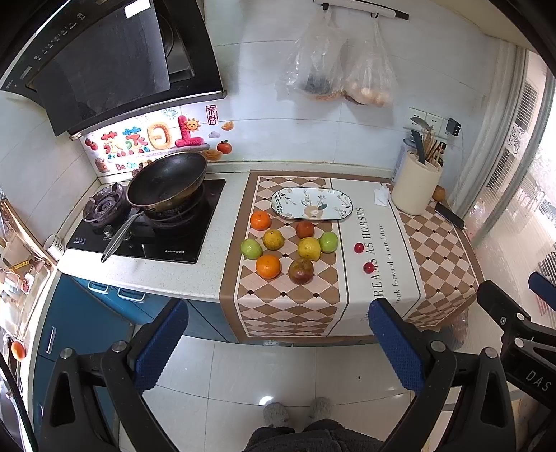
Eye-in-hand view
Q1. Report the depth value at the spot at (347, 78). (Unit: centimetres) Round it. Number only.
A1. 56

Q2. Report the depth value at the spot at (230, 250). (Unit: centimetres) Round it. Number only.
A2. 64

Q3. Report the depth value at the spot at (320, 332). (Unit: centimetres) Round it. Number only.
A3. 68

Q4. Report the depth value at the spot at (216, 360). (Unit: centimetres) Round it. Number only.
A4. 106

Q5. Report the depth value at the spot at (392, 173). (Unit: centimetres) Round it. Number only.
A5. 88

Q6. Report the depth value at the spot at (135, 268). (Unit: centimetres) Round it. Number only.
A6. 59

